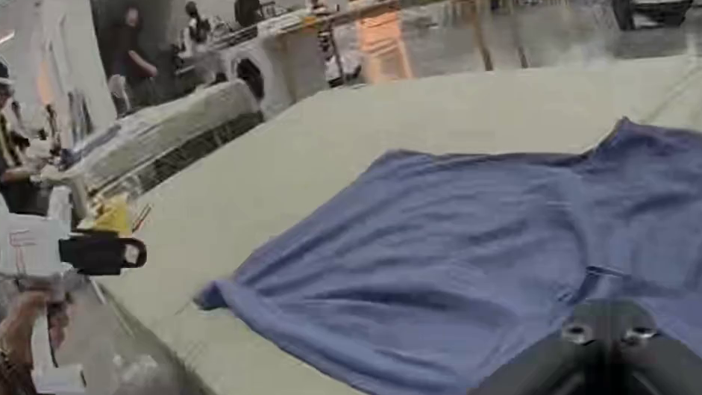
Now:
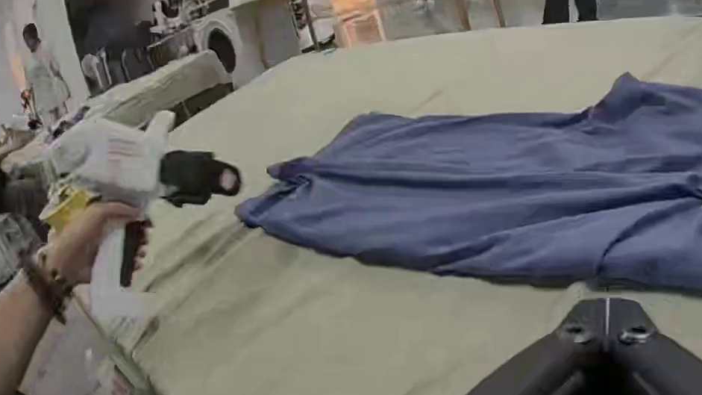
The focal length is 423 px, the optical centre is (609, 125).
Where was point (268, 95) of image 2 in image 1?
[296, 129]
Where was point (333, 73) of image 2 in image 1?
[358, 109]
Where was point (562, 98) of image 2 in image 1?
[568, 139]
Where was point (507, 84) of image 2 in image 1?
[521, 125]
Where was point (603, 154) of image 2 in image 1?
[601, 191]
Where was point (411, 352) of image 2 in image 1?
[429, 354]
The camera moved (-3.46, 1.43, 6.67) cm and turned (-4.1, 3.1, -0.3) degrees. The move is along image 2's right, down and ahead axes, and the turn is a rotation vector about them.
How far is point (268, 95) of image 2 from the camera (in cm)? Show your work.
Match in image 1: (296, 129)
Lens distortion: too large to triangulate
Depth ≈ 93.6 cm
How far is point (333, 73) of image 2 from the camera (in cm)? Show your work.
Match in image 1: (358, 109)
Lens distortion: too large to triangulate
Depth ≈ 102.4 cm
